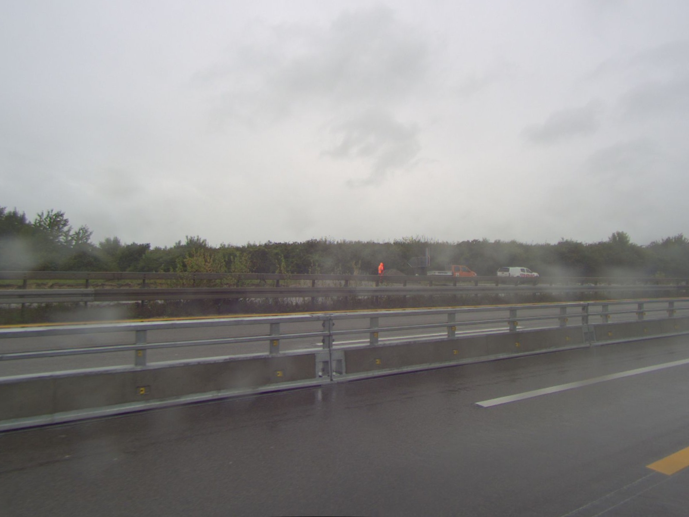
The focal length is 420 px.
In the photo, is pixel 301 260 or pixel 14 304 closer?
pixel 14 304

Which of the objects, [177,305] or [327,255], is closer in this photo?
[177,305]

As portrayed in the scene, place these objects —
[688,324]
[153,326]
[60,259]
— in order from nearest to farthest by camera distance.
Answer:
[153,326], [688,324], [60,259]

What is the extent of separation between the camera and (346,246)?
60.1m

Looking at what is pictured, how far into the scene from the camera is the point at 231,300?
1287 cm

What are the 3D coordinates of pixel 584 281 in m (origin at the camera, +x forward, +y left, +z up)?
(8.28, -4.52, -0.41)

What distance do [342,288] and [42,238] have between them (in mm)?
45081

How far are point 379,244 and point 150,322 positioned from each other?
172 ft

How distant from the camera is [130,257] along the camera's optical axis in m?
68.4

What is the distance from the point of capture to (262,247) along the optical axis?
60325 millimetres

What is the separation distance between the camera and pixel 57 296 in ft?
32.4

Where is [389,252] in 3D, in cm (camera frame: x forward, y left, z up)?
(5826, -598, 84)

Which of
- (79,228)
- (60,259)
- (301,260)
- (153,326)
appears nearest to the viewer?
(153,326)

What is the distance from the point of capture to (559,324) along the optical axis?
820 centimetres

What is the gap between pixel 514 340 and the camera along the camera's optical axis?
745 cm

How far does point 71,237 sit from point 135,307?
4254cm

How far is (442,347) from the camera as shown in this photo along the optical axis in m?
6.58

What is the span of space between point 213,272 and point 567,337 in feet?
29.6

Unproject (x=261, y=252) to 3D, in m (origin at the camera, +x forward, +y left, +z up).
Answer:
(60.45, 12.00, 0.79)

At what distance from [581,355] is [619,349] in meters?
1.42

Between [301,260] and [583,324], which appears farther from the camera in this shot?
[301,260]

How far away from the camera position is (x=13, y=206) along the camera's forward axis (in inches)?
1820

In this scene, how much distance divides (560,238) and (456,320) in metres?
70.3
